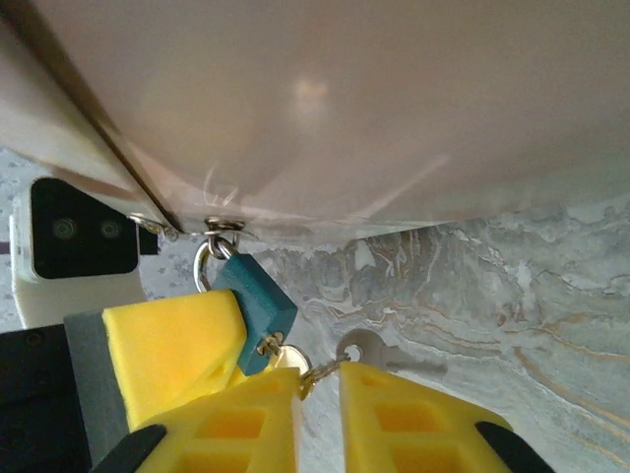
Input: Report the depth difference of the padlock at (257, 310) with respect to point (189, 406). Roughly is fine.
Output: 0.03 metres
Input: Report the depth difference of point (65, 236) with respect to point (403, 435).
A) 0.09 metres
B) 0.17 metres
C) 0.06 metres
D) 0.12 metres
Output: A
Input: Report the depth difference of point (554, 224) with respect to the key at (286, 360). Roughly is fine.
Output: 0.02 metres
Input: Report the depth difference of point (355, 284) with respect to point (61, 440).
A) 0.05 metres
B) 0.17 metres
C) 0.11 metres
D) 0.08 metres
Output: C
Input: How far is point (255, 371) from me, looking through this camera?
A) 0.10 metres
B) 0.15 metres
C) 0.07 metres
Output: A
